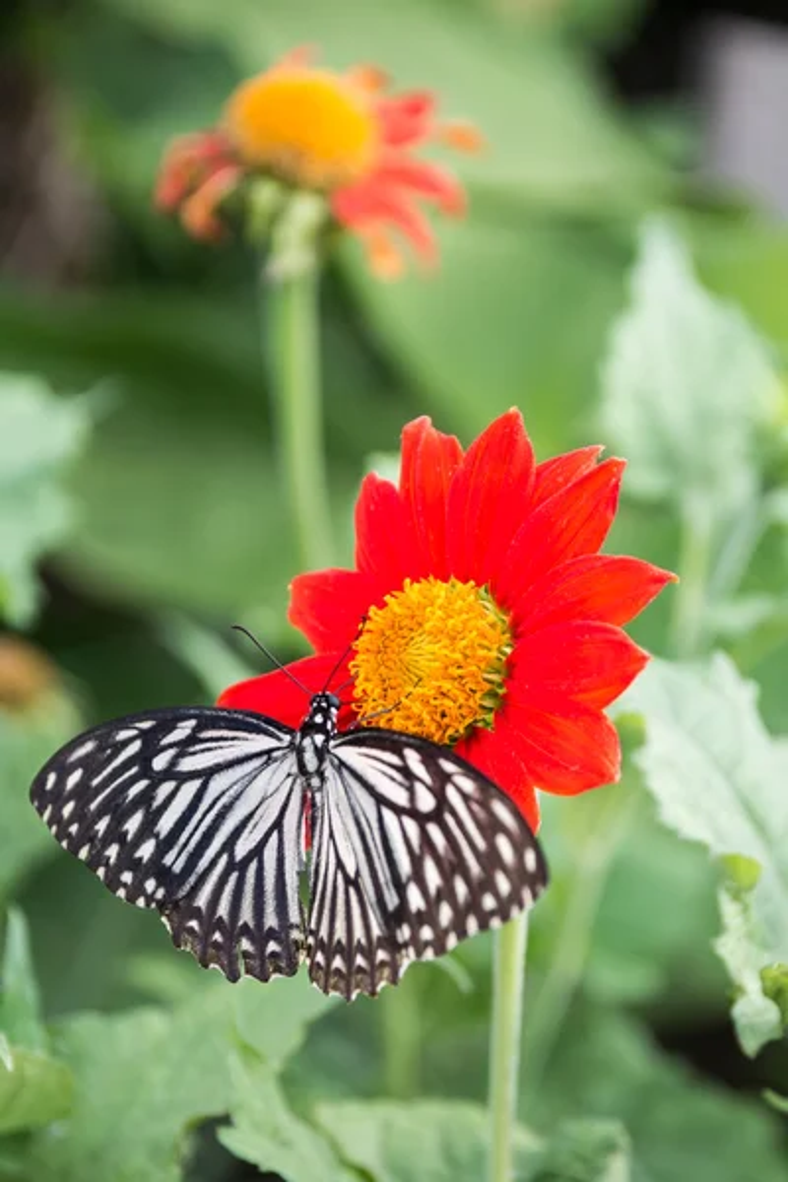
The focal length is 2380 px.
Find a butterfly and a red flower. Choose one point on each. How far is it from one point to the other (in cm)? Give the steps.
Butterfly: pixel (257, 826), depth ~ 37.4 cm
Red flower: pixel (481, 611), depth ~ 37.2 cm
Offset in the image plane ~ 4.9 cm
Depth offset = 37.4 - 37.2 = 0.2 cm
Distance = sqrt(offset in the image plane**2 + depth offset**2) = sqrt(4.9**2 + 0.2**2) = 4.9 cm
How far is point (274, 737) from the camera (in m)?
0.38
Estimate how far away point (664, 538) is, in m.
0.60
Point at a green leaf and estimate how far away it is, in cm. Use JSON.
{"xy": [684, 385], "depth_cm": 50.8}
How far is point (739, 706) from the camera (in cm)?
39.9
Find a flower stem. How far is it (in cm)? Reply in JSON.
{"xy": [300, 408], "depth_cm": 55.0}
